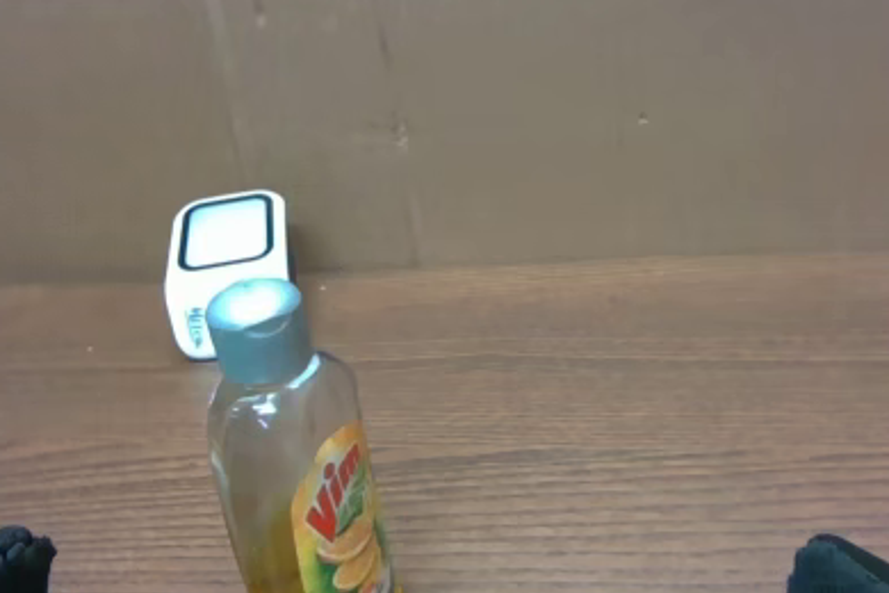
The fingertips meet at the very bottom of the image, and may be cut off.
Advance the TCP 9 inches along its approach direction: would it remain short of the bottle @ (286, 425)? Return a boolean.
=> false
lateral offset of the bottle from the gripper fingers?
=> left 2.0 inches
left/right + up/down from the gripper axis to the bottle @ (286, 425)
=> left 2.0 inches, down 2.6 inches
